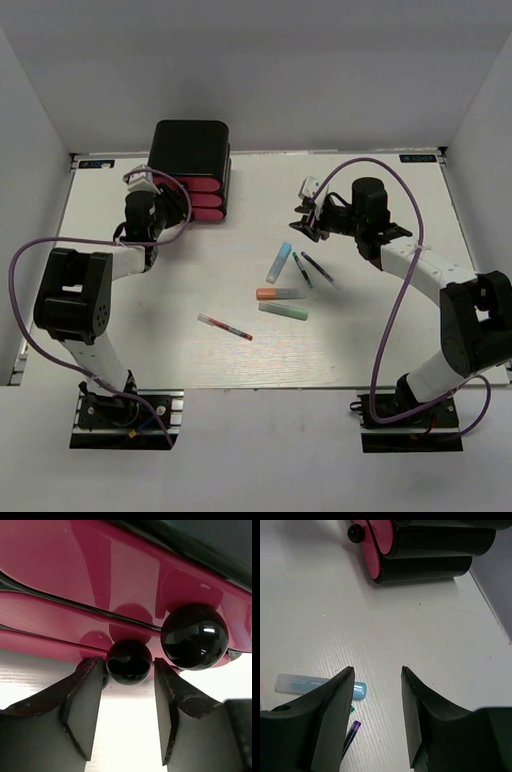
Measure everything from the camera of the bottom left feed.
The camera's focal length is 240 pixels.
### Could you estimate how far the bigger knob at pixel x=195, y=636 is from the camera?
102 millimetres.

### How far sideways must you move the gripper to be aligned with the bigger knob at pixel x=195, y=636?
Right by 31 millimetres.

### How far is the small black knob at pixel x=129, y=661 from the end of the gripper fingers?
4 millimetres.

